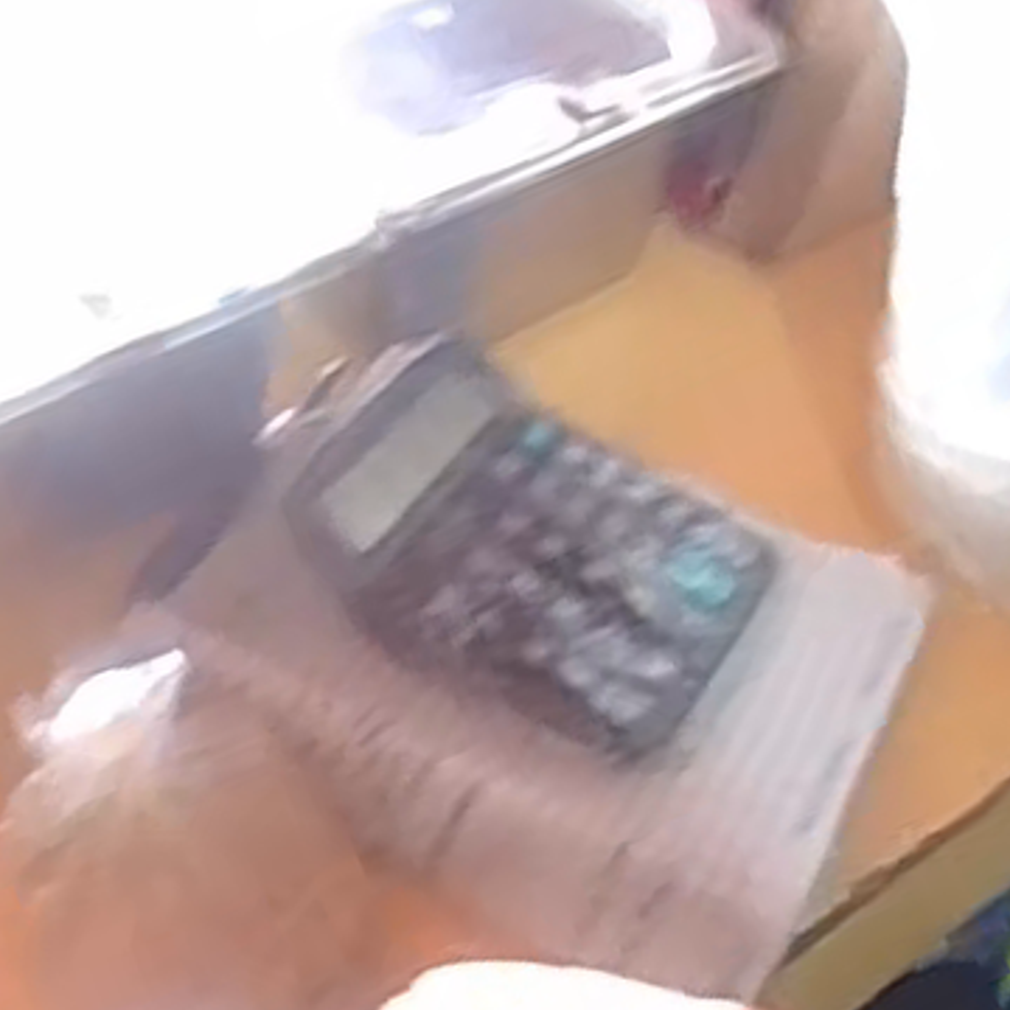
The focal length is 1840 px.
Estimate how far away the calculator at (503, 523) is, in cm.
55.3
